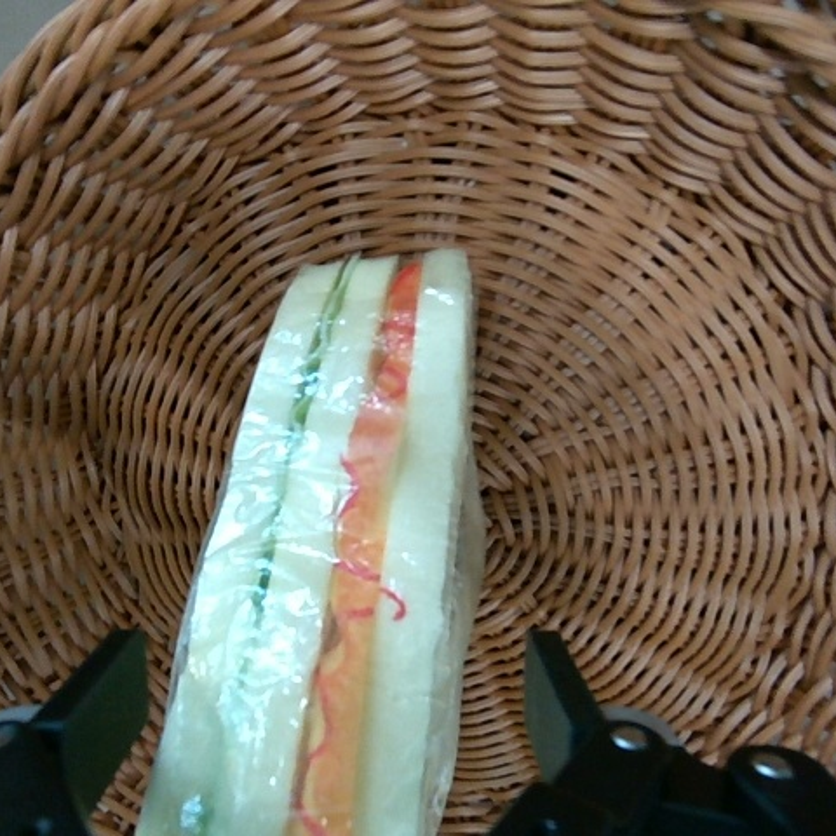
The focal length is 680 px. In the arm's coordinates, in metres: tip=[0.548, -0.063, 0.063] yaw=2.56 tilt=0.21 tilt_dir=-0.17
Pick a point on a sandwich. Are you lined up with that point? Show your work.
Sandwich: at (337, 577)
Where the gripper would land: (341, 643)
Error right in the picture ≈ 0.007 m
Error up in the picture ≈ 0.032 m
Picture right, in the arm's axes = (cos(yaw), sin(yaw)) = (cos(2.56), sin(2.56)) = (-0.836, 0.549)
Picture up, in the arm's axes = (-sin(yaw), cos(yaw)) = (-0.549, -0.836)
Move = error right × picture right + error up × picture up = 0.007 × (-0.836, 0.549) + 0.032 × (-0.549, -0.836) = (-0.023, -0.023) m
Target = tip + move = (0.548, -0.063) + (-0.023, -0.023) = (0.525, -0.086) m
Distance to move = √((-0.023)² + (-0.023)²) = 0.033 m
Lined up (within 0.02 m)? 0.033 ≥ 0.02, so no
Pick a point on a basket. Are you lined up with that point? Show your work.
Basket: at (701, 349)
Where the gripper would land: (341, 643)
Error right in the picture ≈ 0.087 m
Error up in the picture ≈ 0.067 m
Picture right, in the arm's axes = (cos(yaw), sin(yaw)) = (cos(2.56), sin(2.56)) = (-0.836, 0.549)
Picture up, in the arm's axes = (-sin(yaw), cos(yaw)) = (-0.549, -0.836)
Move = error right × picture right + error up × picture up = 0.087 × (-0.836, 0.549) + 0.067 × (-0.549, -0.836) = (-0.110, -0.008) m
Target = tip + move = (0.548, -0.063) + (-0.110, -0.008) = (0.438, -0.071) m
Distance to move = √((-0.110)² + (-0.008)²) = 0.110 m
Lined up (within 0.02 m)? 0.110 ≥ 0.02, so no
